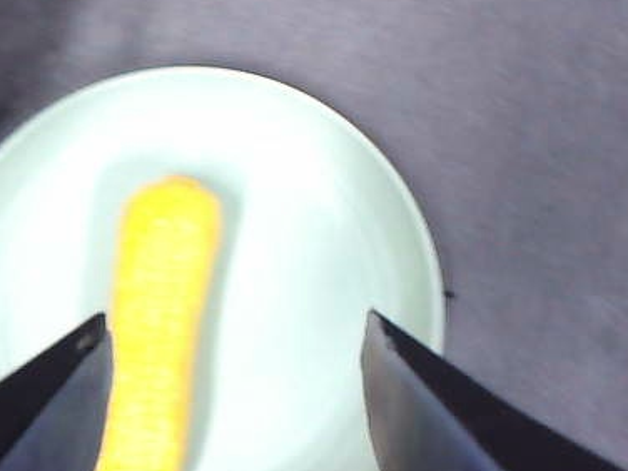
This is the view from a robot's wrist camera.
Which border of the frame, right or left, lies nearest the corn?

left

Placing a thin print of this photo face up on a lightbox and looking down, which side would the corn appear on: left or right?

left

